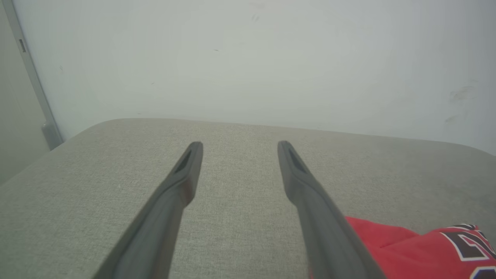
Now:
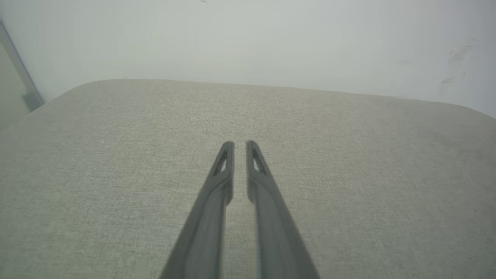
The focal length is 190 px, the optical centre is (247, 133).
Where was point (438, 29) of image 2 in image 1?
[436, 72]
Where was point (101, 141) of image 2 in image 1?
[118, 186]
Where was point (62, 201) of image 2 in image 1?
[80, 249]
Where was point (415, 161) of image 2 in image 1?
[420, 211]
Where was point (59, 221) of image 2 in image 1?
[77, 270]
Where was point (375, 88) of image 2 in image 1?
[378, 126]
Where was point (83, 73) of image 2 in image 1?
[101, 108]
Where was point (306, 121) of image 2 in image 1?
[311, 166]
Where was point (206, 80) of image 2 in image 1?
[215, 118]
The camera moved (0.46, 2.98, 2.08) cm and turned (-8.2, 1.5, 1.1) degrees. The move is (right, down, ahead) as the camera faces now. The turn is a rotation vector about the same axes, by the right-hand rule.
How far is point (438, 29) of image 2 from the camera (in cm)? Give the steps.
In image 1: (436, 72)
Lens distortion: too large to triangulate
Depth ≈ 54.8 cm
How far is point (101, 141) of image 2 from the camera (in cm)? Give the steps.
In image 1: (118, 186)
Lens distortion: small
Without the rotation = (118, 186) rotated by (8.2, -1.5, -1.1) degrees = (115, 161)
Disparity in y = 161 - 141 = 20 px
Pixels from centre = 161 - 133 = 28 px
Depth = (focal length × move down - pixels from centre × move ahead) / disparity = (190 × 2.98 - 28 × 2.08) / 20 = (566.2 - 58.24) / 20 = 507.96 / 20 = 25.4 cm
